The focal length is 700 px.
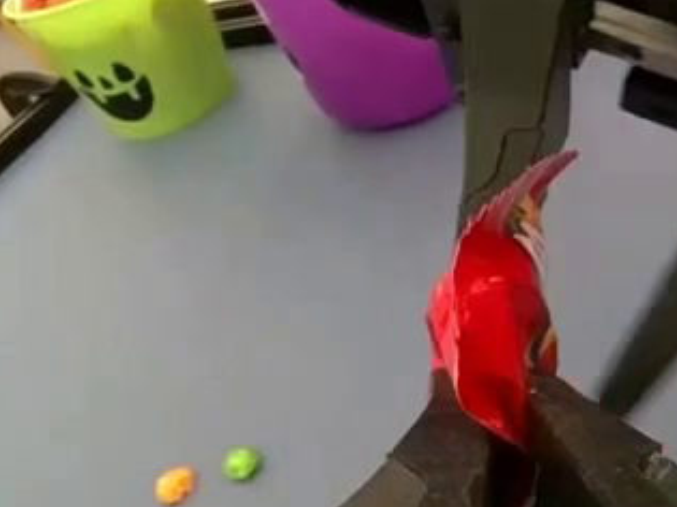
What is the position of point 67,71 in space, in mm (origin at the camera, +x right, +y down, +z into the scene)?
(-197, -133, 550)

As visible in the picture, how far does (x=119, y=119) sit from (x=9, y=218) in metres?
0.110

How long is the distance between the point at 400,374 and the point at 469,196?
18.8cm

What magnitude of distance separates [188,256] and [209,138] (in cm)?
14.1

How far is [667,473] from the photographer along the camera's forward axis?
0.065m

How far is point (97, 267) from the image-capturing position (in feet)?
1.522

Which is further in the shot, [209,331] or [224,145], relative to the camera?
[224,145]

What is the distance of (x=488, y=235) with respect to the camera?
10.5 centimetres

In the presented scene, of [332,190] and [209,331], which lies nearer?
[209,331]

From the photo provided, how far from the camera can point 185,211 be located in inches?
18.79

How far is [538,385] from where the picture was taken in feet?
0.302

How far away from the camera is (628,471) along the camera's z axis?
66 mm

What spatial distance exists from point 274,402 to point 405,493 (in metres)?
0.263

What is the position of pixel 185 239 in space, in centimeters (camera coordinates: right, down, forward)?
(-9.3, -0.8, 45.2)

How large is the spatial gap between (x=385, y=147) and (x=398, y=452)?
0.390 m

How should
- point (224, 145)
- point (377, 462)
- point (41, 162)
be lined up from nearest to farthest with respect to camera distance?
point (377, 462), point (224, 145), point (41, 162)

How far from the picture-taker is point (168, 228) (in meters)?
0.468

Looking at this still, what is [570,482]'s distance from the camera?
68 millimetres

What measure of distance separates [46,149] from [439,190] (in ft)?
1.281

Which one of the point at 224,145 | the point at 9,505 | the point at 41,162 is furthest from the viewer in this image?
the point at 41,162

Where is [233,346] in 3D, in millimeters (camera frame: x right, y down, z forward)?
(-52, 48, 360)

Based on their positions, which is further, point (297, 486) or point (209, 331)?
point (209, 331)

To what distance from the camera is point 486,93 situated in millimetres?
129
